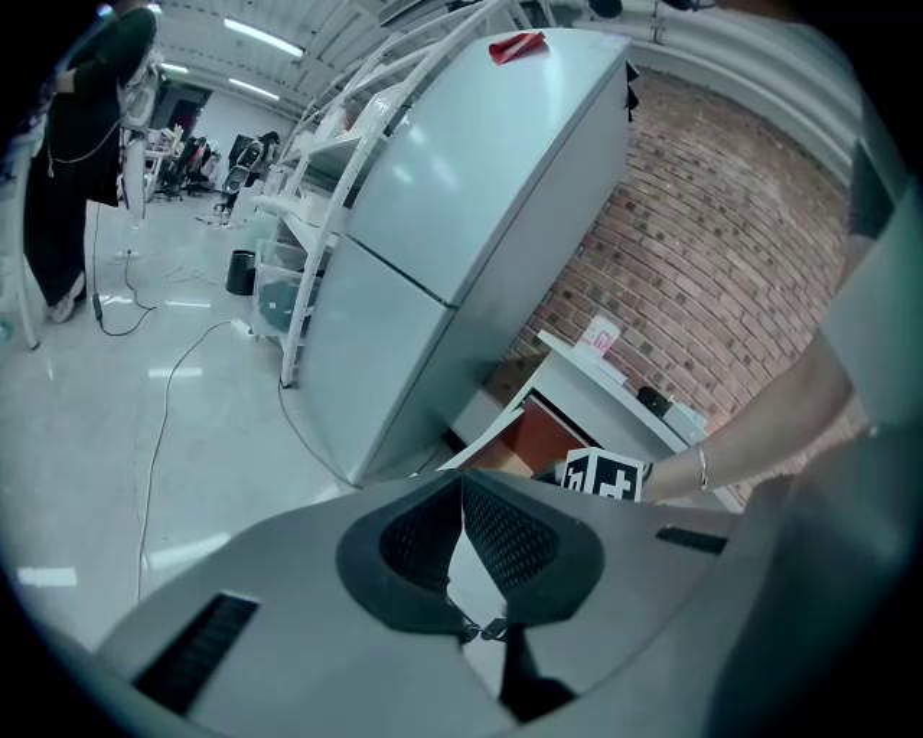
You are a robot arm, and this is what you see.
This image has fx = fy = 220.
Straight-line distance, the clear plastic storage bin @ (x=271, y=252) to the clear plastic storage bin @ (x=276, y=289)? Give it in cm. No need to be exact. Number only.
40
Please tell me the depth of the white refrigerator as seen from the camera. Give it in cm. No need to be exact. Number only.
32
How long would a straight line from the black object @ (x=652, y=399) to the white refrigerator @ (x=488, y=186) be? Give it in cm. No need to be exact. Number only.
68
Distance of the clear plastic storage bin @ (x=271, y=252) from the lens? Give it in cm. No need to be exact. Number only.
81
